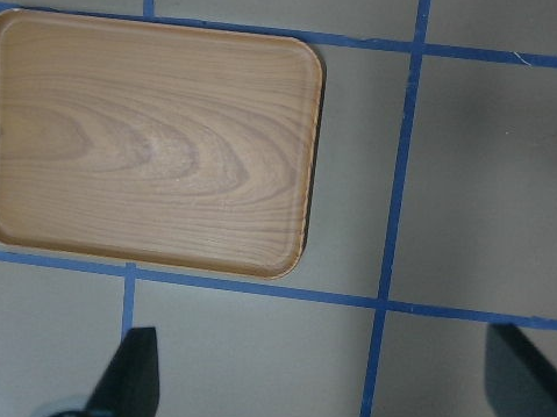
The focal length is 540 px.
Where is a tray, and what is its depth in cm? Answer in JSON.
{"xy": [152, 143], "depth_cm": 50.5}
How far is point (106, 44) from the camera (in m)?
0.495
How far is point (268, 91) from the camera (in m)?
0.491
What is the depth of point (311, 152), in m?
0.495
